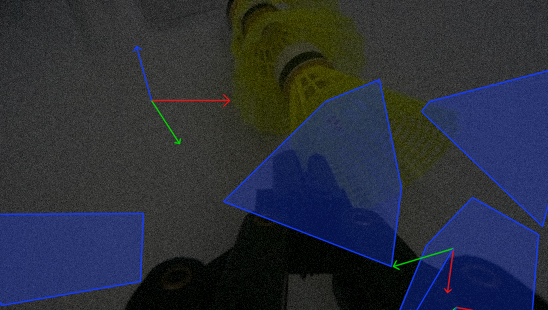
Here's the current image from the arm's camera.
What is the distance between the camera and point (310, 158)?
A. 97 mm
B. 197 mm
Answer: A.
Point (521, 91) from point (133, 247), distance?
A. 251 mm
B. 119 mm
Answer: A.
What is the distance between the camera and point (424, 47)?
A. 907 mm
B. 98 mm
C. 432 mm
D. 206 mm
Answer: D.
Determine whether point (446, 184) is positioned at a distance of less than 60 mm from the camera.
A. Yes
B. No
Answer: B.
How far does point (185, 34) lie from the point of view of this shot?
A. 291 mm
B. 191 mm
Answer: B.
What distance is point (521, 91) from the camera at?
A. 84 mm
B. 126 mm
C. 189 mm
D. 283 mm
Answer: C.
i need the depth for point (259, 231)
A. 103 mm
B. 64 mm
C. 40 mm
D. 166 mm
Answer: B.
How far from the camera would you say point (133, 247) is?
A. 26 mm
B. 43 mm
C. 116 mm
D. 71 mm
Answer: C.
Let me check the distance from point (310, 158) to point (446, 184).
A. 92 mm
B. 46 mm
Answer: A.
